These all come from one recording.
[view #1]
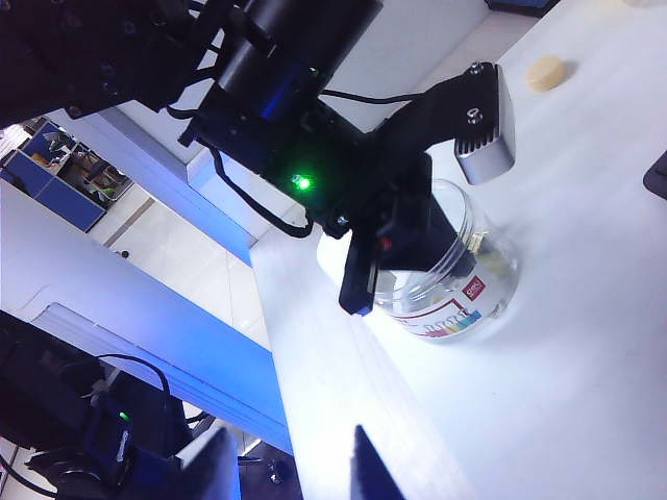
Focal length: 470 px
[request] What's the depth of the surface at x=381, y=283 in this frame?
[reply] 30.2 cm
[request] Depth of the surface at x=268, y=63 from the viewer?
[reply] 22.6 cm
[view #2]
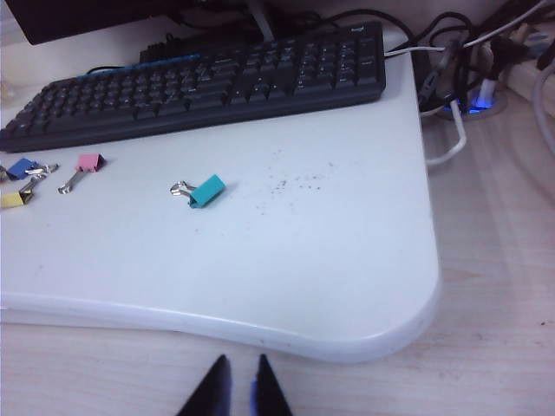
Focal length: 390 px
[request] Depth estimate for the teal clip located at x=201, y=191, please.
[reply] 28.0 cm
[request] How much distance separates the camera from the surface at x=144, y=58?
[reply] 53.5 cm
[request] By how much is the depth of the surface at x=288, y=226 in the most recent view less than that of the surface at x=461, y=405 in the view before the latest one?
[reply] 5.0 cm
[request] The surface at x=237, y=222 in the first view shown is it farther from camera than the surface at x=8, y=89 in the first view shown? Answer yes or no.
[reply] Yes
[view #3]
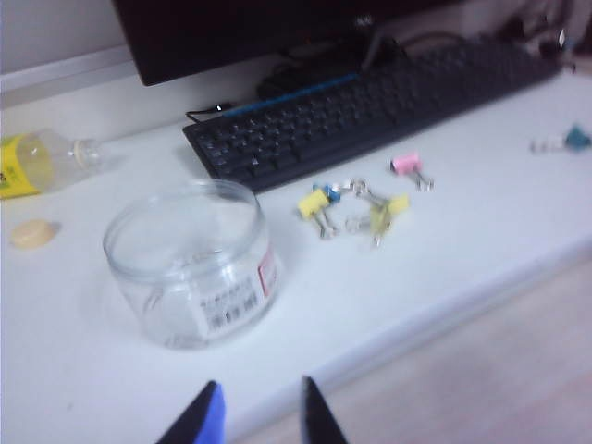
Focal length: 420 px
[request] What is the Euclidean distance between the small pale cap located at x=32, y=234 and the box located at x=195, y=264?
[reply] 23.2 cm
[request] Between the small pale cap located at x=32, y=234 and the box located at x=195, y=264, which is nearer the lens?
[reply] The box
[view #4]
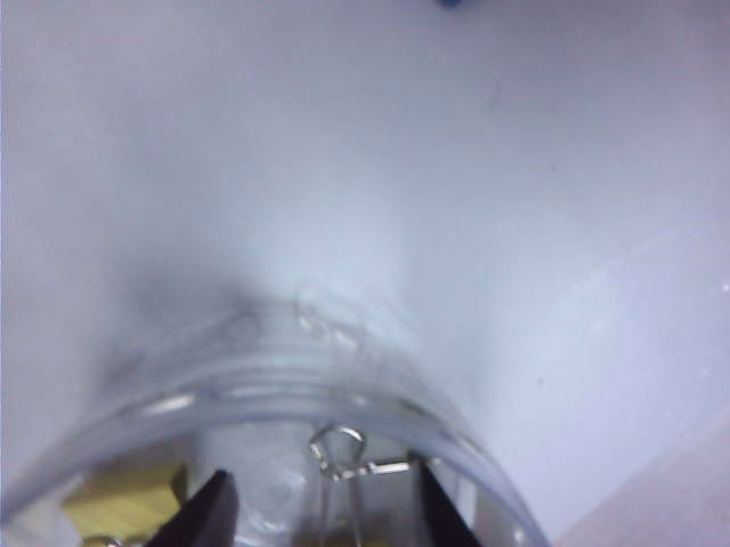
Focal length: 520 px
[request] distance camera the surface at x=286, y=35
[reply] 12.3 cm
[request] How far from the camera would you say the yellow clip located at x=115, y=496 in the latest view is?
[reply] 11.1 cm
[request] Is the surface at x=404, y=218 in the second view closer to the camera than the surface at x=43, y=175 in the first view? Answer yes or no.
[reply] Yes
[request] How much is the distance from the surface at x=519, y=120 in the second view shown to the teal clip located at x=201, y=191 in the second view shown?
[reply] 31.1 cm
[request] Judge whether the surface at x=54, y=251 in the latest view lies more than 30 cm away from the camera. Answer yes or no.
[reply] No
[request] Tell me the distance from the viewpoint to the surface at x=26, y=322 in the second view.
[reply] 30.0 cm
